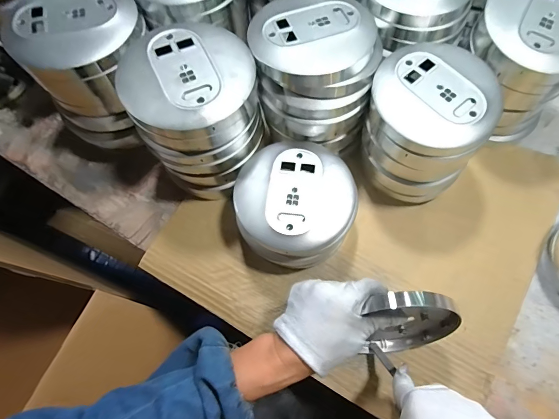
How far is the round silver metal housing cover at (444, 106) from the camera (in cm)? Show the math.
Opposite edges: (371, 101), (502, 101)
Real size ≈ 14.4 cm
Size in the image = 502 − 371 = 131 px
Focal length ≈ 340 px
Distance = focal length × real size / size in the image = 340 × 14.4 / 131 = 37.4 cm
